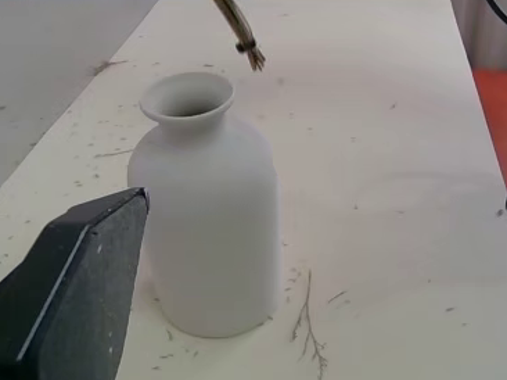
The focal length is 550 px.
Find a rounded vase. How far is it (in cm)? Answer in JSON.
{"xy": [204, 225], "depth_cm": 26.0}
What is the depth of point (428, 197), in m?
0.399
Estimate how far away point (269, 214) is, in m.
0.285
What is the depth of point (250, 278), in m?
0.290
